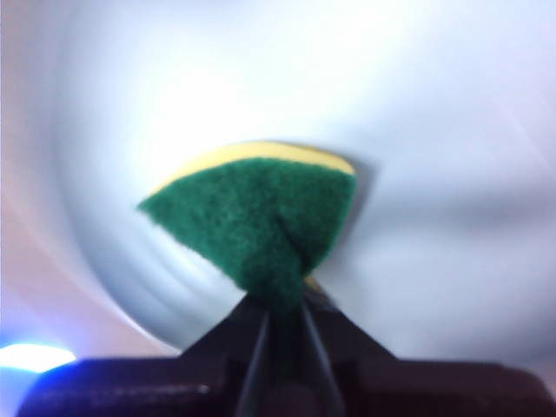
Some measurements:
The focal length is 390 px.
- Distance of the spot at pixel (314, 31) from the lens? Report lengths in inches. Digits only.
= 4.8
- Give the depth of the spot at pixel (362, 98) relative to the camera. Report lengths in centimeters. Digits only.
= 13.2
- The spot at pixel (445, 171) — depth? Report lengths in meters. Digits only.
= 0.143
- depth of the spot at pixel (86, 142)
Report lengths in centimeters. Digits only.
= 15.3
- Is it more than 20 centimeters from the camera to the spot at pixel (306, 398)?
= no
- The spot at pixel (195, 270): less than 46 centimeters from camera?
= yes
